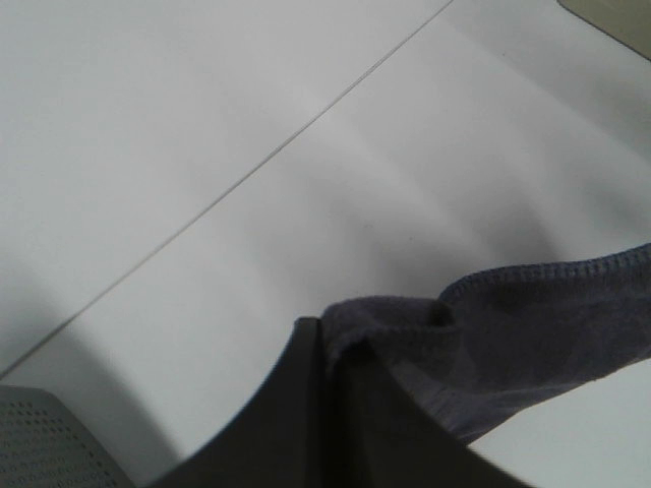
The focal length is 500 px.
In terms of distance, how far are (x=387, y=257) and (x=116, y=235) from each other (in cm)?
28.0

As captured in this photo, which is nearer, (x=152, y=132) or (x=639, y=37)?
(x=639, y=37)

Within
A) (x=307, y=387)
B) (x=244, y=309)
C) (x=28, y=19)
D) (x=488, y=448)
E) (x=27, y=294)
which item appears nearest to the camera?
(x=307, y=387)

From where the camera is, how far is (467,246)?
0.463 m

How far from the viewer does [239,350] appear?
1.522 ft

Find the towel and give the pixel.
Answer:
[539, 325]

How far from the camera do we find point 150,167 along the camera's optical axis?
1.788ft

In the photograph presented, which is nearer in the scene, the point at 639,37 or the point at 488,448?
the point at 488,448

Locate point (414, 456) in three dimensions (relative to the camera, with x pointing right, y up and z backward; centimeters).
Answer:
(1.2, -3.0, -6.5)

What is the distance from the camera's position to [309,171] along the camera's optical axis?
51.4 centimetres

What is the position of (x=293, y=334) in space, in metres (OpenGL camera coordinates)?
(-0.006, -0.024, -0.105)

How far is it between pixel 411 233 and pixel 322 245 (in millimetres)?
85

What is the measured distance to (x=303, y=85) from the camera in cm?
54.9

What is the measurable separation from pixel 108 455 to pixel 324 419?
416 mm

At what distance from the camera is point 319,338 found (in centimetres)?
10.4

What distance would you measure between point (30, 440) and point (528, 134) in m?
0.492

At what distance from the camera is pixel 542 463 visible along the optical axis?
0.398m

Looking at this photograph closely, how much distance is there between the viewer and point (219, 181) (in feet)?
1.726
